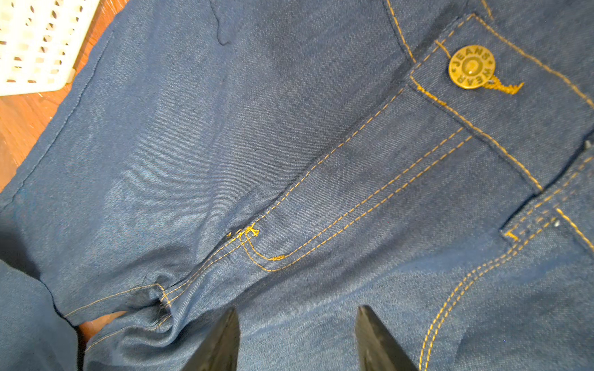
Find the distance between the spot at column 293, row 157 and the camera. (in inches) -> It's about 6.6 inches away.
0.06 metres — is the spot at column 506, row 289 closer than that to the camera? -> No
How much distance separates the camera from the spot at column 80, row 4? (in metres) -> Maybe 0.194 metres.
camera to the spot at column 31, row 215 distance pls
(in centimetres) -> Its depth is about 30.5 centimetres.
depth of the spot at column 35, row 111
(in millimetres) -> 271 millimetres, roughly.
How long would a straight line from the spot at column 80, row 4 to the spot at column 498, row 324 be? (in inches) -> approx 14.7 inches
